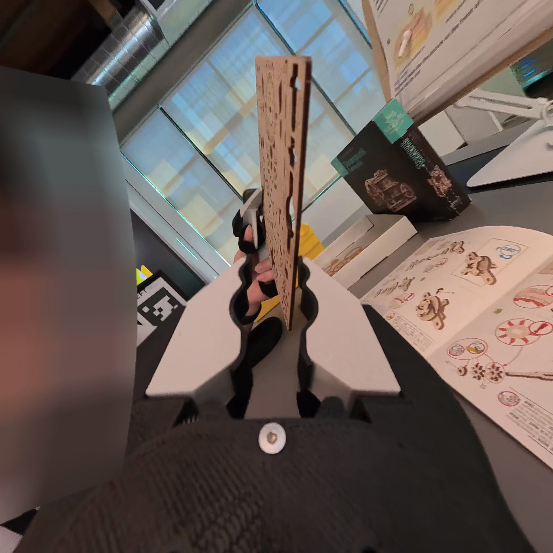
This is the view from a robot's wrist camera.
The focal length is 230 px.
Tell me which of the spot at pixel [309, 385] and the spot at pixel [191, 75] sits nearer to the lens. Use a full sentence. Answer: Comparing the spot at pixel [309, 385] with the spot at pixel [191, 75], the nearer to the camera is the spot at pixel [309, 385].
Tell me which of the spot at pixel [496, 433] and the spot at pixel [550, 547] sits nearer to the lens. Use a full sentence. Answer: Comparing the spot at pixel [496, 433] with the spot at pixel [550, 547], the nearer to the camera is the spot at pixel [550, 547].
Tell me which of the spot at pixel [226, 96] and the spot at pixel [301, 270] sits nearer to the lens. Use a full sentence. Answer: Comparing the spot at pixel [226, 96] with the spot at pixel [301, 270], the nearer to the camera is the spot at pixel [301, 270].
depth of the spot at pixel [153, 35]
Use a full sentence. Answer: Seen from the camera, the spot at pixel [153, 35] lies at a depth of 196.7 centimeters.
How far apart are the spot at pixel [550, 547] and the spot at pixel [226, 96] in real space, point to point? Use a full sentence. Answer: The straight-line distance between the spot at pixel [550, 547] and the spot at pixel [226, 96] is 356.9 centimeters.
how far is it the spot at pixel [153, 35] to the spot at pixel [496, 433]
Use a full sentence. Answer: Measured point to point, the spot at pixel [153, 35] and the spot at pixel [496, 433] are 304.0 centimeters apart.
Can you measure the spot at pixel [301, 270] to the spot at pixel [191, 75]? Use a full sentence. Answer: distance from the spot at pixel [301, 270] to the spot at pixel [191, 75] is roughly 363.6 centimeters
